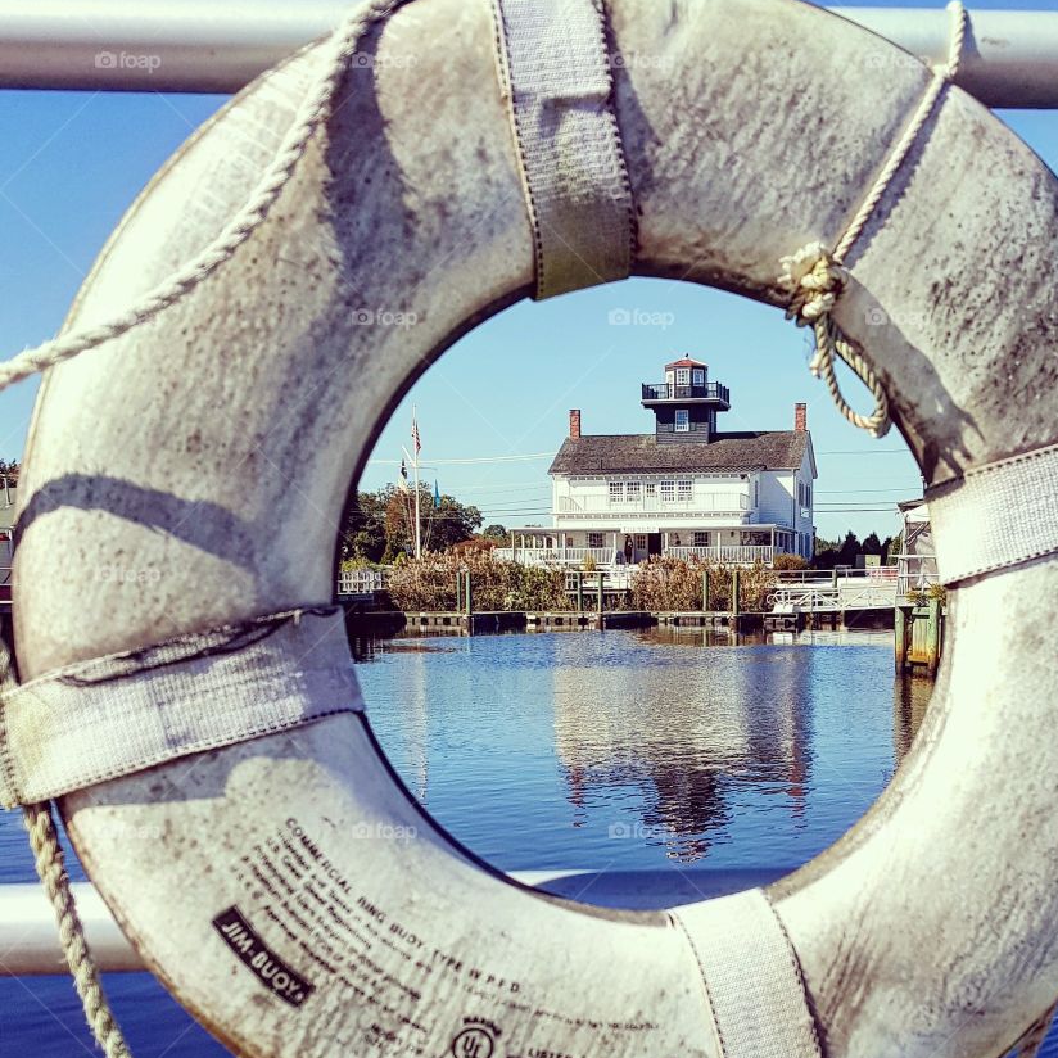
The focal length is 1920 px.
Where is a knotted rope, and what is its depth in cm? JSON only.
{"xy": [827, 266], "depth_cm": 96.8}
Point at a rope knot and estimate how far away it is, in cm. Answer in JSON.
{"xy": [813, 283], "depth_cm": 97.2}
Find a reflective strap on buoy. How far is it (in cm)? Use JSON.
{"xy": [767, 1054], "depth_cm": 95.3}
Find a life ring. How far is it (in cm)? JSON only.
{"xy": [290, 437], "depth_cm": 93.7}
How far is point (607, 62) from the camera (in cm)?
94.3
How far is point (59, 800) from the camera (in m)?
0.933
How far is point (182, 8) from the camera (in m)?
0.977
